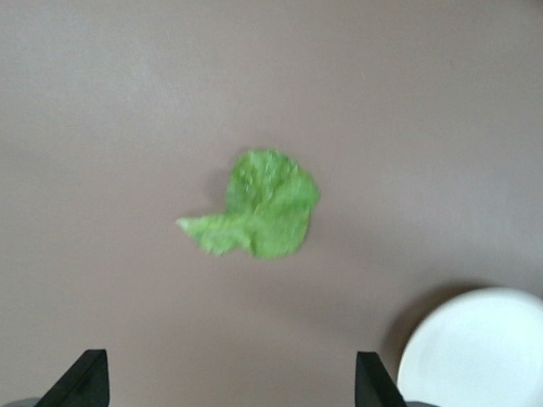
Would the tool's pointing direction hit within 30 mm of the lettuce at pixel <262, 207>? No
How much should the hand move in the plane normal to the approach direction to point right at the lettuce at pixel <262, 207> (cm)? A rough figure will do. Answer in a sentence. To line the gripper up with the lettuce at pixel <262, 207> in its own frame, it should move 2 cm right and 4 cm up.
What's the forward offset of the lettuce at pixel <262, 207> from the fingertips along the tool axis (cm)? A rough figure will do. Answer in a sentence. Only counting the approach direction, the lettuce at pixel <262, 207> is forward of the fingertip plane by 34 cm.
